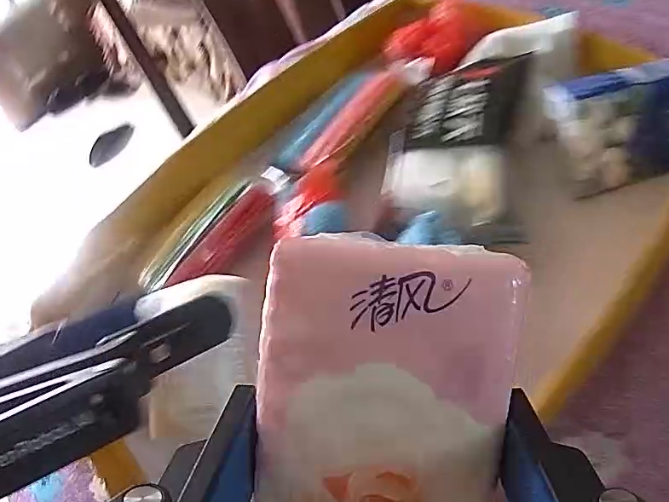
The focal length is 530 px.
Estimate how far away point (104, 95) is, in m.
2.319
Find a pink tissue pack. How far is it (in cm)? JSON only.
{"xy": [384, 344], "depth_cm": 10.2}
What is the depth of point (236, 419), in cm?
9.9
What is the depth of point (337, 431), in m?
0.100
